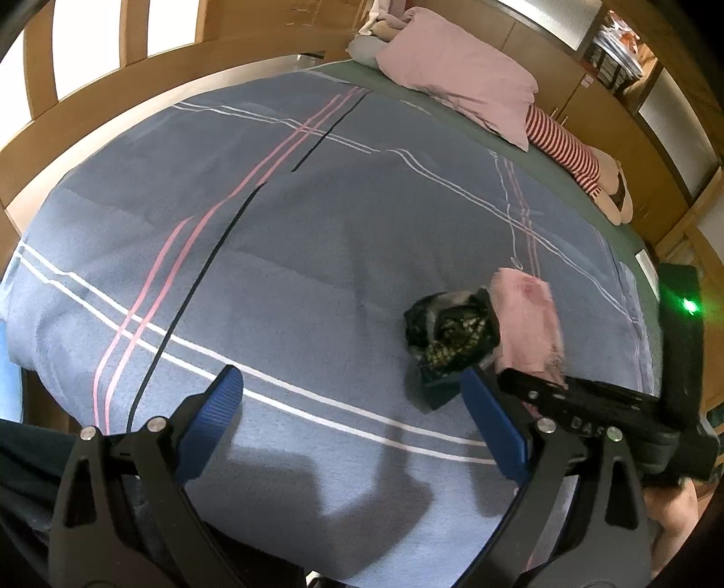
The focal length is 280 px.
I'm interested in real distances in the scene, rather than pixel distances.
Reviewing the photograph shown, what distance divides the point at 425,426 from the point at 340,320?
94mm

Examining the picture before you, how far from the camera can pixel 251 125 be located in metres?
0.294

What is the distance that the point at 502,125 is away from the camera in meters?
0.568

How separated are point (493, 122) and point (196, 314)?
30.61 inches

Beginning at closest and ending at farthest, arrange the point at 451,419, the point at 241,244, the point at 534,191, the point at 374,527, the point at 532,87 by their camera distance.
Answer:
the point at 374,527 < the point at 451,419 < the point at 241,244 < the point at 534,191 < the point at 532,87

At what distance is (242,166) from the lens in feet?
0.809

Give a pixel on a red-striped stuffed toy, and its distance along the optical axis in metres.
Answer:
(570, 149), 0.668 metres

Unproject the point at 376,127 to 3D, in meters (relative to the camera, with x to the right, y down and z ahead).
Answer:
(0.038, -0.247, 0.368)

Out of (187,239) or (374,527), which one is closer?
(374,527)

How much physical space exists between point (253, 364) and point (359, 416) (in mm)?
73

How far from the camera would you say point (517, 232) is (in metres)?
0.330

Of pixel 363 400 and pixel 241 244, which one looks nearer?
pixel 363 400

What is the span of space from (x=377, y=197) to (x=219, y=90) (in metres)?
0.360

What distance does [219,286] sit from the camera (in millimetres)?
177

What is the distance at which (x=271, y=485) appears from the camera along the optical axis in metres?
0.125

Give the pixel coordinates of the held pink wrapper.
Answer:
(527, 317)

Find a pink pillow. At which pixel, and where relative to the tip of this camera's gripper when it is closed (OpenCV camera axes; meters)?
[457,77], offset (0.289, -0.611, 0.414)

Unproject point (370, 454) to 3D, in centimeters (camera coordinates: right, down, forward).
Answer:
(1.2, 10.0, 14.8)

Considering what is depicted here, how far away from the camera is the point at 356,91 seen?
1.490 feet

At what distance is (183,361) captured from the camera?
0.146 metres
